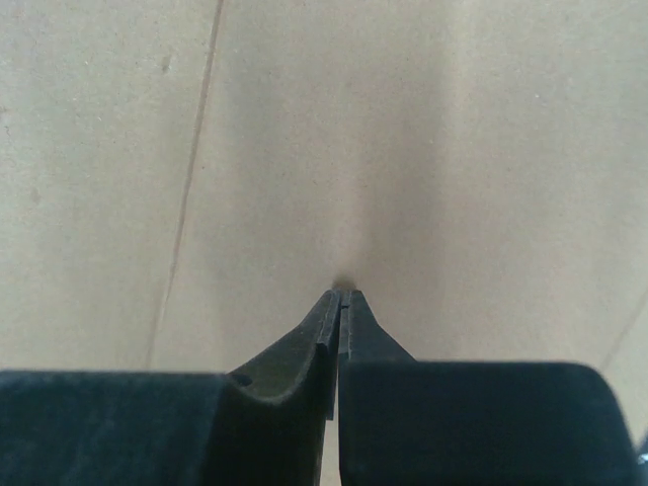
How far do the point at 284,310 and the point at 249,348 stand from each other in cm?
3.0

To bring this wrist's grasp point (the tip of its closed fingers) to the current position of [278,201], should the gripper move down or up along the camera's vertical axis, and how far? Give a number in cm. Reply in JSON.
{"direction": "up", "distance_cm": 3.8}

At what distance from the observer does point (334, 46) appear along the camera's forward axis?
18.3cm

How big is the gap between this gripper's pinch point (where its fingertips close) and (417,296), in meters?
0.069

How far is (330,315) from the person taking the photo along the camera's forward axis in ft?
0.388

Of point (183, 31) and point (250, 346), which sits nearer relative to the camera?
point (183, 31)

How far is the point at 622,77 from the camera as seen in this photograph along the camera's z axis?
0.167m

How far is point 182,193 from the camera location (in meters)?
0.215

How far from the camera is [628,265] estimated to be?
0.187 metres

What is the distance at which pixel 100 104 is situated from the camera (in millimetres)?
211

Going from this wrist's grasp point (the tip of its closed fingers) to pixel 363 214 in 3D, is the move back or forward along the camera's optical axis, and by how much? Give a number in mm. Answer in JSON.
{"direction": "forward", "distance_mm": 51}

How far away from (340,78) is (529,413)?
0.176 m

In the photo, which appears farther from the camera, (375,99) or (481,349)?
(481,349)

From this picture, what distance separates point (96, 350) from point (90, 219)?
0.247ft

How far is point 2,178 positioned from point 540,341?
28.0 cm

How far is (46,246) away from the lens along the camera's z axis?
0.241 metres

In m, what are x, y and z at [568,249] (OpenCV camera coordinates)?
(0.111, 0.003, 0.189)

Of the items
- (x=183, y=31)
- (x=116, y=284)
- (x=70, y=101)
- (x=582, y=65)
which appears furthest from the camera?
(x=116, y=284)

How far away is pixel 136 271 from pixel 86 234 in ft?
0.102

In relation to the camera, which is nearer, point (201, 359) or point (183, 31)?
point (183, 31)

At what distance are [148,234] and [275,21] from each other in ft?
0.386

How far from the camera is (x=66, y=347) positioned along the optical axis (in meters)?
0.256

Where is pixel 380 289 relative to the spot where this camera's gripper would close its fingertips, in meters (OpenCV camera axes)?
(0.021, 0.003, 0.059)

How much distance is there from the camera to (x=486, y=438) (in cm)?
2.9

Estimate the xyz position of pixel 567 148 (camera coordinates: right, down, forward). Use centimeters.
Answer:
(10.4, -4.0, 17.8)

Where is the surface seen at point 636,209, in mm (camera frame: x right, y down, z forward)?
(137, -15, 180)

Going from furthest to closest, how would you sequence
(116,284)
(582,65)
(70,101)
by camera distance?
(116,284) > (70,101) > (582,65)
